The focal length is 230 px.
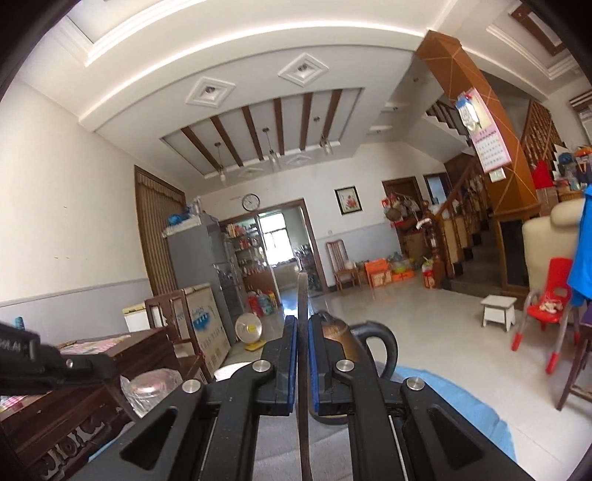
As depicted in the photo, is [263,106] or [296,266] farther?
[296,266]

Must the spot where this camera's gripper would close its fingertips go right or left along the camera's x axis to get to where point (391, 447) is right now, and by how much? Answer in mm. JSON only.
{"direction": "right", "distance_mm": 24}

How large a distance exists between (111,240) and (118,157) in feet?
3.482

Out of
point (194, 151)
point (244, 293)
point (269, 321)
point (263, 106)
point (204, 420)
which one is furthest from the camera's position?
point (244, 293)

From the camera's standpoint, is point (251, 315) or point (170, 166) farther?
point (170, 166)

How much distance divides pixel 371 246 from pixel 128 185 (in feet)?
14.649

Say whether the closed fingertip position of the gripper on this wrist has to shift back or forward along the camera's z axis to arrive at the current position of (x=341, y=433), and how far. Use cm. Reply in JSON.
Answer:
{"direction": "forward", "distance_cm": 21.4}

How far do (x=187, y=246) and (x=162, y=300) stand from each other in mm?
1447

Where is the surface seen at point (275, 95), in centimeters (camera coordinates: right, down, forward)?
(-26.0, -185.4, 203.9)

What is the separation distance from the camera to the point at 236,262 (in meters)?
4.050

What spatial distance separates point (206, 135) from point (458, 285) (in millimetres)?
3770

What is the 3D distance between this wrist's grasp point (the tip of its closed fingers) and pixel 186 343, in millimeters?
1635

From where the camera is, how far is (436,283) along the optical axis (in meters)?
2.751

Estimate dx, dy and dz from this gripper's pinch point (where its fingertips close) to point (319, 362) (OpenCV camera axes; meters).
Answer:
(0.007, 0.003, -0.047)

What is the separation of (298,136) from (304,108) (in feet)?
2.670

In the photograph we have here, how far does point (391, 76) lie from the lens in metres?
1.901

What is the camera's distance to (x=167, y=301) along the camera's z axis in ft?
4.777

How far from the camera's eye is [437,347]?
142.6 centimetres

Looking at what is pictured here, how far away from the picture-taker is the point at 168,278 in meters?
2.593

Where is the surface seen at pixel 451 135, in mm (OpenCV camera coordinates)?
(3325, -2745, 3554)

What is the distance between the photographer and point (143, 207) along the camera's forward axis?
2.307 metres

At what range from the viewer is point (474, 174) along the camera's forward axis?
2549 millimetres

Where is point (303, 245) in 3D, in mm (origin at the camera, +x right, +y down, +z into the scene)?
(103, -344, 4840)

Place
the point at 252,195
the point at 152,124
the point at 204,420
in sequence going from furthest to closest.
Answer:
the point at 252,195
the point at 152,124
the point at 204,420

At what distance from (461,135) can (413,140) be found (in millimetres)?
1231

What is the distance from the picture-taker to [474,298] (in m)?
1.944

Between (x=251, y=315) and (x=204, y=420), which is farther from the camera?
(x=251, y=315)
